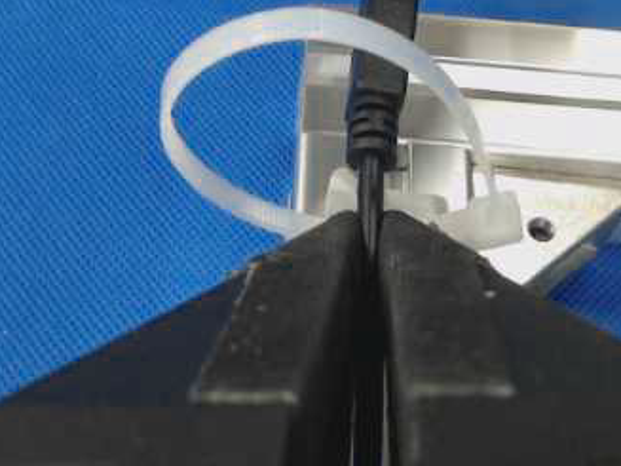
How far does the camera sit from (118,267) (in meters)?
0.222

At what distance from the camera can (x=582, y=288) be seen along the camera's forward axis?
22.6cm

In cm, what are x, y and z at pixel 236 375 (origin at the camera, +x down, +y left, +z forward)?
(1.1, 0.6, 9.9)

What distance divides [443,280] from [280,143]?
0.392ft

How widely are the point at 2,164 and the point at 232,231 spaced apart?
44mm

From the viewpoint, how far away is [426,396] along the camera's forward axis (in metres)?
0.097

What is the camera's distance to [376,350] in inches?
5.30

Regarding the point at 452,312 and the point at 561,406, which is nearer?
the point at 561,406

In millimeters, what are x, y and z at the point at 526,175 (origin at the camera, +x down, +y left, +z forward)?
(-10, -37, 208)

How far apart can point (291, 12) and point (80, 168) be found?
9.9cm

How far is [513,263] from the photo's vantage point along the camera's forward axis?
0.653ft

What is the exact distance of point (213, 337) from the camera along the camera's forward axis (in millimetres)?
107

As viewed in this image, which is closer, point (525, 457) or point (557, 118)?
point (525, 457)

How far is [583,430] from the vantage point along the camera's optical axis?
0.283ft

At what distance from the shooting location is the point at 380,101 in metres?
0.160

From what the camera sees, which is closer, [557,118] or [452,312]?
[452,312]

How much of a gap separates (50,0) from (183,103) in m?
0.037
